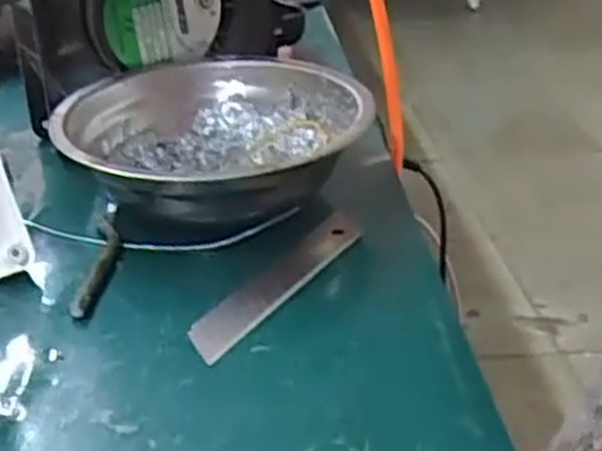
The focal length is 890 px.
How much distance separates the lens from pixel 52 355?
0.279 m

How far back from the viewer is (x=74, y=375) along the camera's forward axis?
0.271 m

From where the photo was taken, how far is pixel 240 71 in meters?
0.414

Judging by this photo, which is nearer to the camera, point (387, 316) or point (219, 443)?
point (219, 443)

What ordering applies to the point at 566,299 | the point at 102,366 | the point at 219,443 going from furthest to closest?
the point at 566,299
the point at 102,366
the point at 219,443

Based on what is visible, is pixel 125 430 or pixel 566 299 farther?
pixel 566 299

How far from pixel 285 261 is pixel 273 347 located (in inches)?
2.26

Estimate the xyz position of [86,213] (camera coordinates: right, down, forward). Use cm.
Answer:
(-9.0, -0.5, 36.7)

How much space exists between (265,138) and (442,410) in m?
0.182

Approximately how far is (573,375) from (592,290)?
0.706 ft

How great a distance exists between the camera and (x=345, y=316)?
299 millimetres

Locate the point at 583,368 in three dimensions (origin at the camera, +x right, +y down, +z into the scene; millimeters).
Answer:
(425, 217, 1370)

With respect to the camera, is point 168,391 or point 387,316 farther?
point 387,316

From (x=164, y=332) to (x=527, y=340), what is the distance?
1.226 metres

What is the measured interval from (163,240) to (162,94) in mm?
99

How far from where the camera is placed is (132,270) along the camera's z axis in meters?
0.327

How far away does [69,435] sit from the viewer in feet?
0.812

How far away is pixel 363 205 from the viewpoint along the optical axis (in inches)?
14.27

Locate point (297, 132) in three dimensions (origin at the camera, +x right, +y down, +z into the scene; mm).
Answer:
(-2, -42, 398)

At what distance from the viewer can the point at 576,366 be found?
1.360 meters

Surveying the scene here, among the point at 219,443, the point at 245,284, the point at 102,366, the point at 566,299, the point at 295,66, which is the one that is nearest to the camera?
the point at 219,443

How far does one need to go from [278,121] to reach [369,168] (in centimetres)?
4.8

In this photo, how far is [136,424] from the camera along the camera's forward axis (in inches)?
9.89
